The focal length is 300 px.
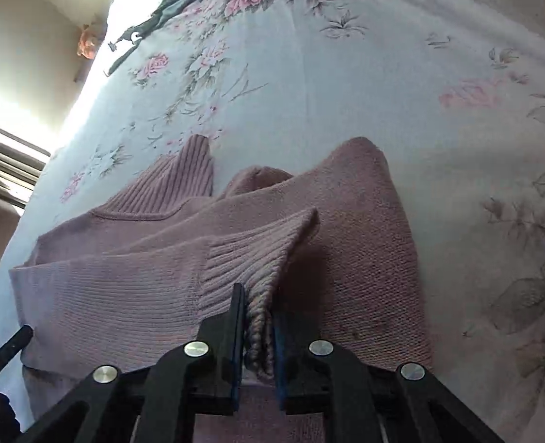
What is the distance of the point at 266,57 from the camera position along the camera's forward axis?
46.5 cm

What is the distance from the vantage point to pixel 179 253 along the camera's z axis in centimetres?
20.0

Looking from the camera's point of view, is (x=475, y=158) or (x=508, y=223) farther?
(x=475, y=158)

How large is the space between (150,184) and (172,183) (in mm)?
35

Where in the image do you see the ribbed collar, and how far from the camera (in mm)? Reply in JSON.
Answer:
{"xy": [179, 185], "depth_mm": 349}

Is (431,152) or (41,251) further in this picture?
(41,251)

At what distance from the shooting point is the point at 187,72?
1.998 ft

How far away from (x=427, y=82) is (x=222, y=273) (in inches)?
12.17

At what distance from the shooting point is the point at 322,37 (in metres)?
0.427

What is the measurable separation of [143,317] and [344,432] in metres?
0.179

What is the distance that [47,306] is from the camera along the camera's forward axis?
260 millimetres

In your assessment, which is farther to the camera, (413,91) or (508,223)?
(413,91)

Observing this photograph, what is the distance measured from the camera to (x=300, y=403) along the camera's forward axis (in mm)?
69

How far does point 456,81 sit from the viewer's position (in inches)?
10.27

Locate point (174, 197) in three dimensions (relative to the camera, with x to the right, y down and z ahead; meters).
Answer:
(-0.115, -0.028, 0.337)

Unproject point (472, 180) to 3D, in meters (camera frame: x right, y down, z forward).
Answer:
(0.144, -0.028, 0.177)

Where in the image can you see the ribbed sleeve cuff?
(256, 257)

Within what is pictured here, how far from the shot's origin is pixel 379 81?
0.330 meters

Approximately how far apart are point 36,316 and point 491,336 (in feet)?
1.477
